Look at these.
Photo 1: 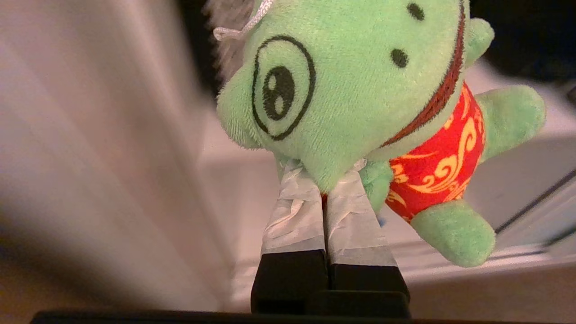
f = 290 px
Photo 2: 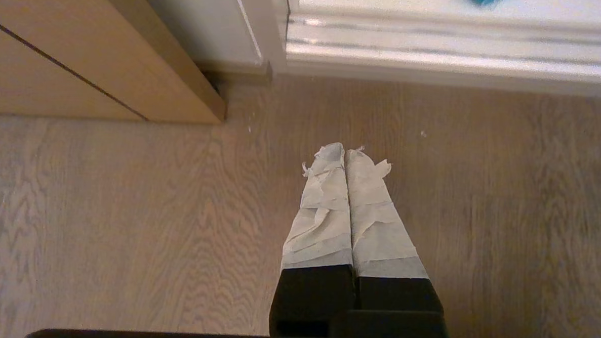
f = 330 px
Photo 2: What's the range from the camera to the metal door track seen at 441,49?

60.0 cm

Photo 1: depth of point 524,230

69.0 cm

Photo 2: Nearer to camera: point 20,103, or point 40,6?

point 40,6

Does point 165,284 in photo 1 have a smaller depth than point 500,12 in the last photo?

yes

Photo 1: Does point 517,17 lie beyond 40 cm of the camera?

yes

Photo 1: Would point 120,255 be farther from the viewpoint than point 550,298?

no

